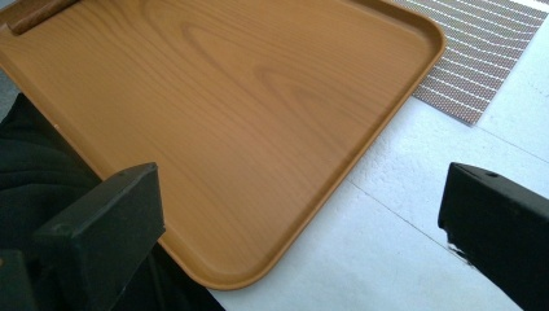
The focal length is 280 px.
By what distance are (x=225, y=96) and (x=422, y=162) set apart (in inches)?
6.03

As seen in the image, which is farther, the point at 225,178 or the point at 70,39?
the point at 70,39

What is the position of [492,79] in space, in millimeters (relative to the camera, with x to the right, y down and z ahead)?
(171, -59, 218)

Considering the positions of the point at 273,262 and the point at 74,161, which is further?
the point at 74,161

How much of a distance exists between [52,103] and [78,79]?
0.03 m

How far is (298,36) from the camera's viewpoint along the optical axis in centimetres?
25.1

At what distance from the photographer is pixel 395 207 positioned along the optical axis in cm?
17.9

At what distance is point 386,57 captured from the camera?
231 mm

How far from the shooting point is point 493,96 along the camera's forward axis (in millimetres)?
211

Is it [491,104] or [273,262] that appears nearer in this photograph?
[273,262]

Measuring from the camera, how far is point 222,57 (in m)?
0.25

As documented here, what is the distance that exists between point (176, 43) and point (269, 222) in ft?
0.62

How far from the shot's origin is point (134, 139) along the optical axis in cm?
21.3

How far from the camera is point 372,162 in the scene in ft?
0.64

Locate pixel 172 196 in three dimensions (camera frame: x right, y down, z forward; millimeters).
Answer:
(-68, 28, 189)

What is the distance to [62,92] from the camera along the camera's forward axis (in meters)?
0.24

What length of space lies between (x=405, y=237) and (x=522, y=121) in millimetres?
127
